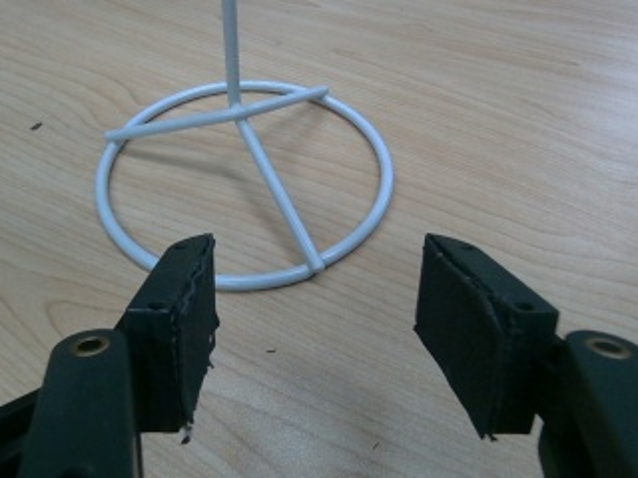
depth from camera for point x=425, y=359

15 cm

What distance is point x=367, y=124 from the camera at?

22 cm

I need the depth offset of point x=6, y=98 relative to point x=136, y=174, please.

3 cm

